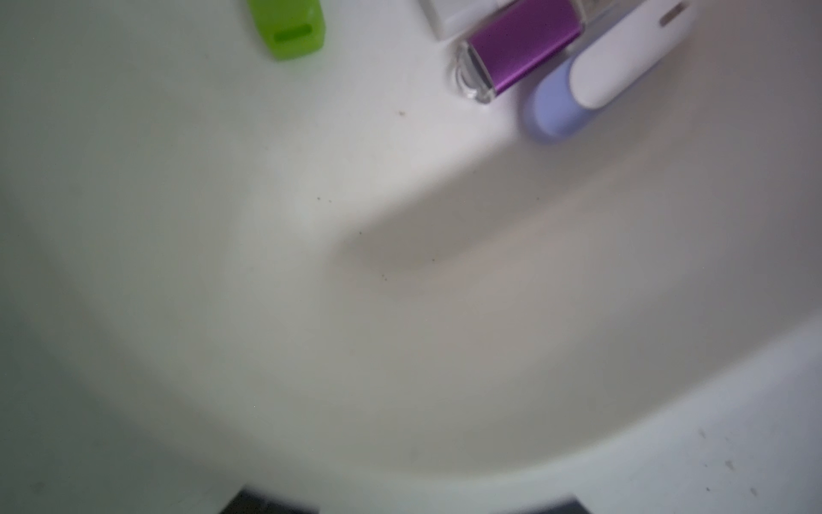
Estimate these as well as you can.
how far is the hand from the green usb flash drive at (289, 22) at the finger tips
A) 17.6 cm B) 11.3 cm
B
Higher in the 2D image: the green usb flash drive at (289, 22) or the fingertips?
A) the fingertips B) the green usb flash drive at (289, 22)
B
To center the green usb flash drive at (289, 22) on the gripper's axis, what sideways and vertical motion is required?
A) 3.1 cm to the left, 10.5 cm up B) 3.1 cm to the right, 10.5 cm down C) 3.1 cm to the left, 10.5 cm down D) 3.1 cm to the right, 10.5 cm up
A
